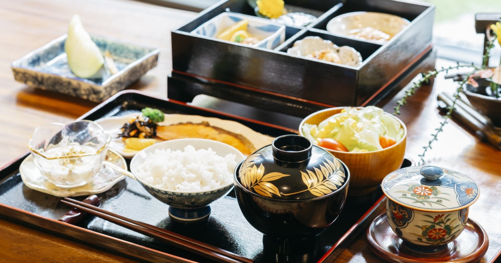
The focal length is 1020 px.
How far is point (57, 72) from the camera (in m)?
1.521
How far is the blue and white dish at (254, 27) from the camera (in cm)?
149.9
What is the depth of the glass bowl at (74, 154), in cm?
123.2
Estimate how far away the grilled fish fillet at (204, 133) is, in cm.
131.1
